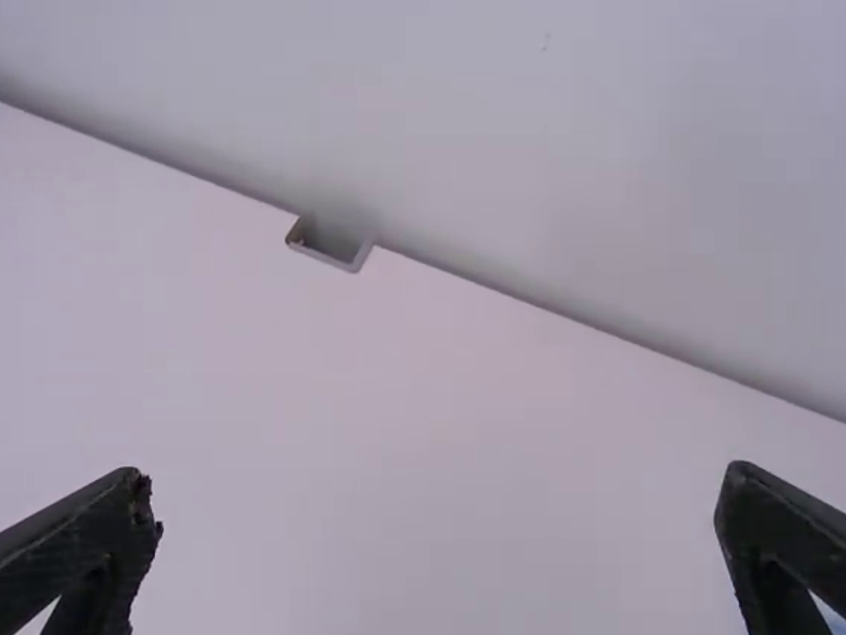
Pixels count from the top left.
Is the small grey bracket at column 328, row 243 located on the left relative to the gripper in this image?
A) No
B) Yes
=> B) Yes
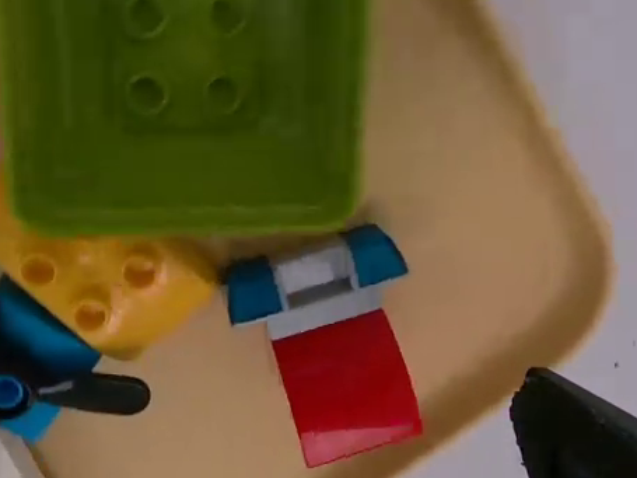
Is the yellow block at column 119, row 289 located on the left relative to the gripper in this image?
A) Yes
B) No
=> A) Yes
